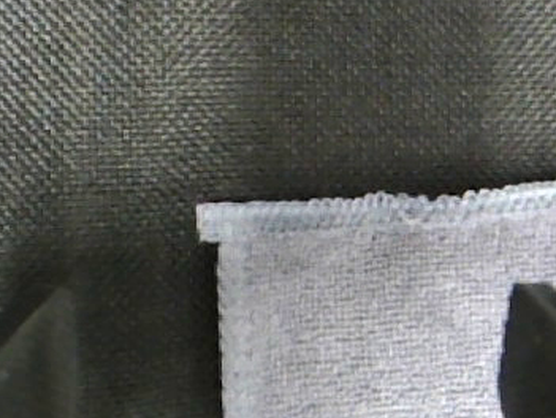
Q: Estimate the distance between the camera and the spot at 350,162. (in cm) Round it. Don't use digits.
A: thirteen centimetres
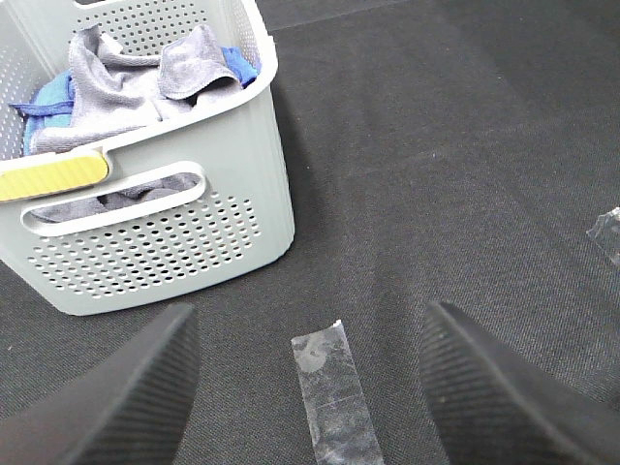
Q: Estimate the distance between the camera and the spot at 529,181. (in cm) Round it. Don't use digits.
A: forty-seven centimetres
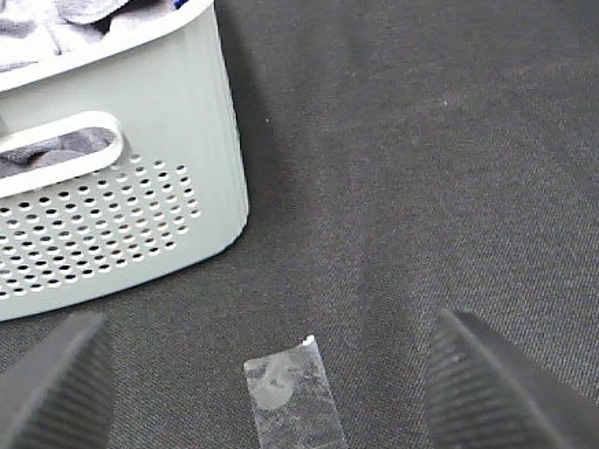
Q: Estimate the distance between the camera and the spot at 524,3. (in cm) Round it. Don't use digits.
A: fifty-eight centimetres
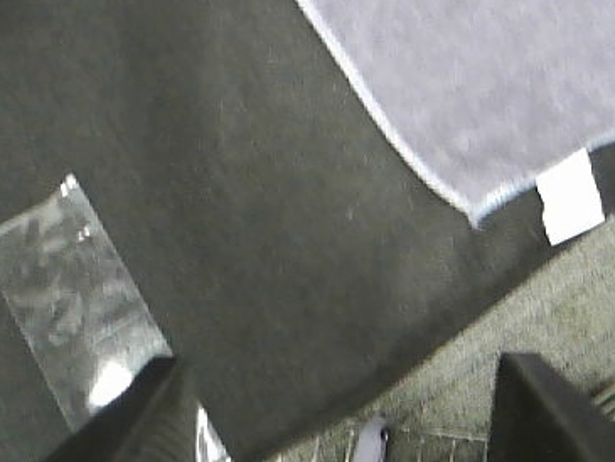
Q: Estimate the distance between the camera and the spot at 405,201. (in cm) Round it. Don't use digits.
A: thirty-four centimetres
